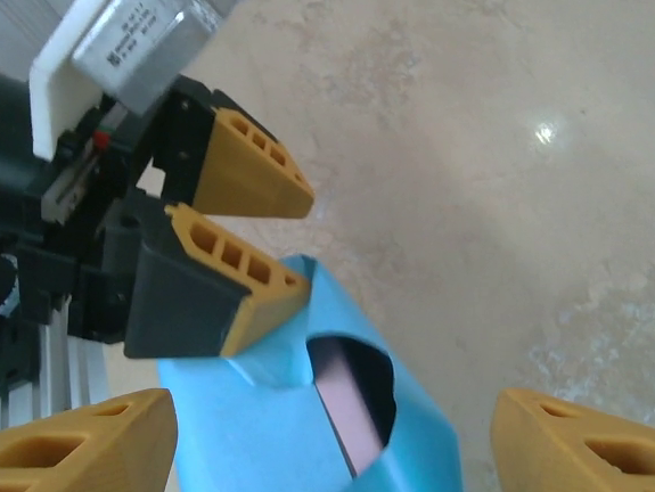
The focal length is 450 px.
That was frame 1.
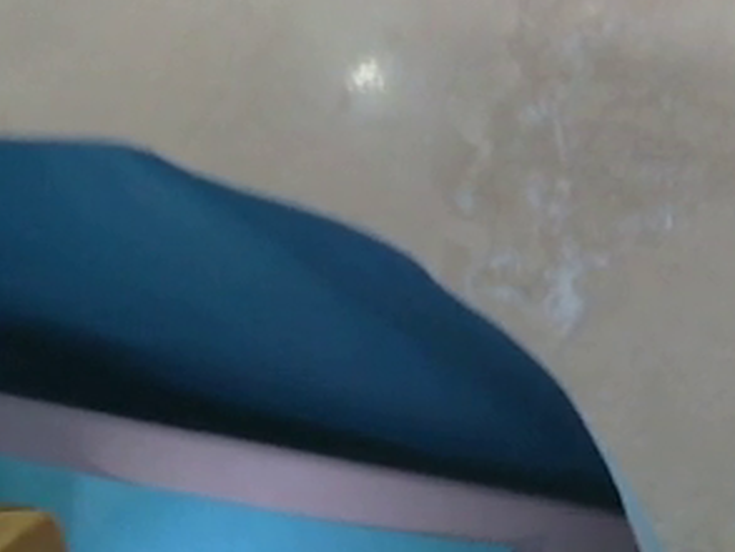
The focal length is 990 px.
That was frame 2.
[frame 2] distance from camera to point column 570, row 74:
34.8cm.
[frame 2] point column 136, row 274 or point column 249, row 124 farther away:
Point column 249, row 124.
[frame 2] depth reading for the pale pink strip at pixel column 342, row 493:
16.8cm.
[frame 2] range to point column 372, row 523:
16.4cm.
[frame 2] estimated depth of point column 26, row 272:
17.0cm.
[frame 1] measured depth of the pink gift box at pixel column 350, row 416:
15.9cm.
